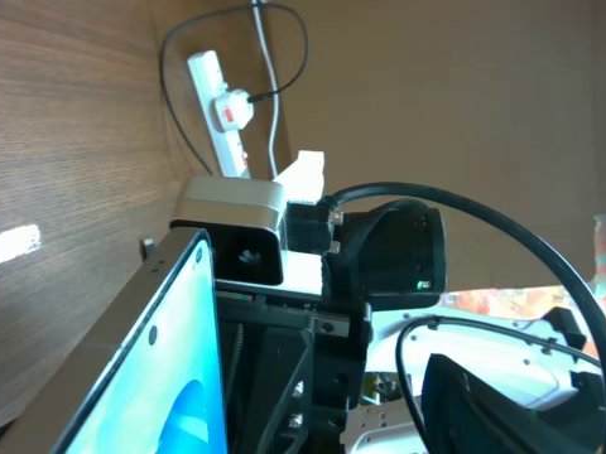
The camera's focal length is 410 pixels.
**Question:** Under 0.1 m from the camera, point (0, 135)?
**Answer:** No

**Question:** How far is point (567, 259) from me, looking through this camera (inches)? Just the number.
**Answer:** 36.8

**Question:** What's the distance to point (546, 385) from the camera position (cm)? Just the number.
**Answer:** 31.1

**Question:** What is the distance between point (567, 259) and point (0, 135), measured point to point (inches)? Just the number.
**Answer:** 41.3

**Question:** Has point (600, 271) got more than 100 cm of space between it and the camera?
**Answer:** Yes

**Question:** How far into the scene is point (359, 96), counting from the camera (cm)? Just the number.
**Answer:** 93.9

